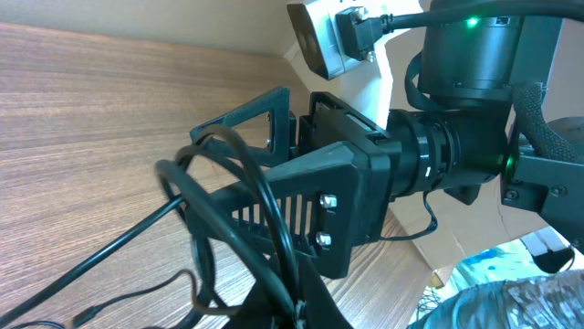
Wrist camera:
Weighing the spot at (444, 184) against the spot at (389, 296) for camera distance, the nearer is the spot at (444, 184).
The spot at (435, 173) is at a depth of nineteen centimetres.
Along the camera's viewing axis, the spot at (361, 281) is sixty-two centimetres out.
Between the spot at (418, 258) and the spot at (109, 210), the one that lies farther from the camera is the spot at (418, 258).
The spot at (109, 210) and the spot at (468, 267) are two hundred fifty-one centimetres apart.
The spot at (418, 258) lies at a distance from the spot at (444, 184) of about seventy centimetres.
From the viewpoint of this photo, the spot at (468, 267) is two hundred twenty-two centimetres away.
Measured in 3D, the distance from the spot at (361, 281) to the spot at (389, 296) is eight centimetres.
